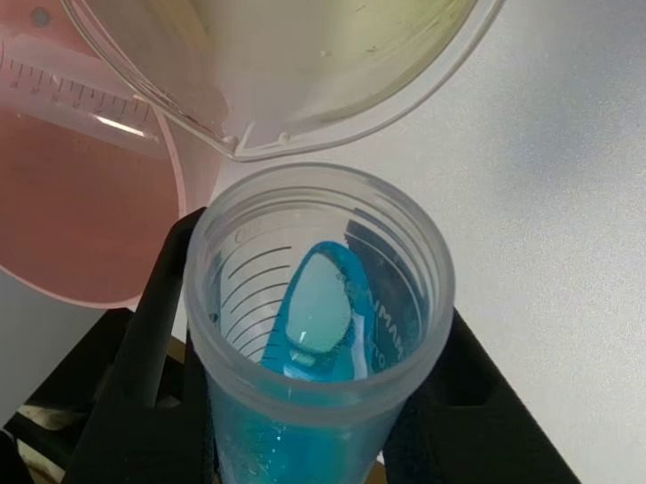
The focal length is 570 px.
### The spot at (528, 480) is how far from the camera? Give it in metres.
about 0.072 m

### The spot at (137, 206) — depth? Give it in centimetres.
about 24.4 cm

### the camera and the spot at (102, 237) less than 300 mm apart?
yes

